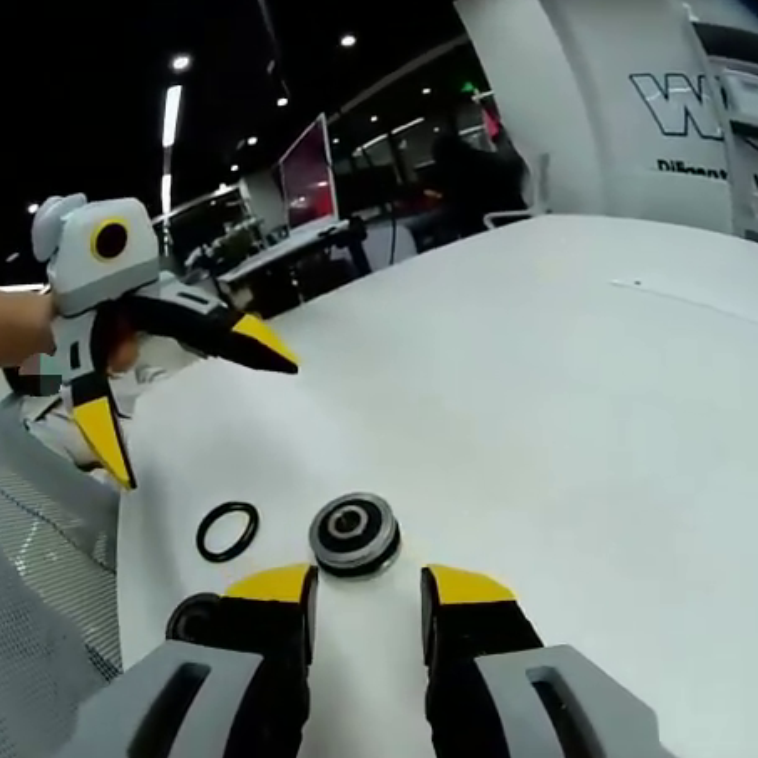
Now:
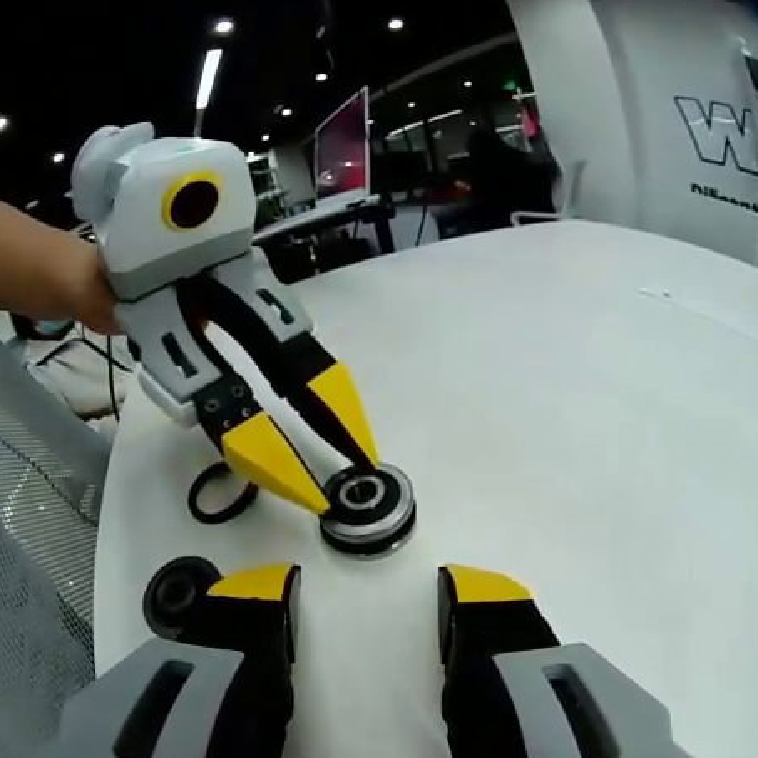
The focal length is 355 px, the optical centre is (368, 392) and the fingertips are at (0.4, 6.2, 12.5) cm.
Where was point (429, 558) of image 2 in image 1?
[414, 574]
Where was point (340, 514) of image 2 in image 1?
[330, 543]
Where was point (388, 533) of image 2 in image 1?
[375, 556]
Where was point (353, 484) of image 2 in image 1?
[340, 515]
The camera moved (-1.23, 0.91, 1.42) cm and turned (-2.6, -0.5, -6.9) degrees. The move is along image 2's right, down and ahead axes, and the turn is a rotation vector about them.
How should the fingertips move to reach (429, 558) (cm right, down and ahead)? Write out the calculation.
Match in image 1: (414, 574)
Lens distortion: significant, but it mostly cancels in the depth
With the camera's turn undone = (414, 574) rotated by (2.6, 0.5, 6.9) degrees = (395, 559)
Disparity in x = 395 - 429 = -34 px
Pixels from centre = 395 - 368 = 27 px
Depth = (focal length · move right - pixels from centre · move ahead) / disparity = (355 · (-1.23) - 27 · 1.42) / (-34) = (-436.65 - 38.34) / (-34) = -474.99 / (-34) = 14.0 cm
Right of the camera ≈ 2.6 cm
Down from the camera ≈ 7.1 cm
From the fingertips = (right, down, depth) - fingertips = (2.6, 7.1, 14.0) - (0.4, 6.2, 12.5) = (2.2, 0.9, 1.5) cm
Between the fingers? maybe
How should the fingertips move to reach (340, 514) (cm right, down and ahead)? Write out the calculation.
Match in image 1: (330, 543)
Lens distortion: too large to triangulate
Estimated depth ≈ 13.8 cm
Right of the camera ≈ -1.1 cm
Down from the camera ≈ 4.9 cm
From the fingertips = (right, down, depth) - fingertips = (-1.1, 4.9, 13.8) - (0.4, 6.2, 12.5) = (-1.5, -1.3, 1.3) cm
Between the fingers? maybe
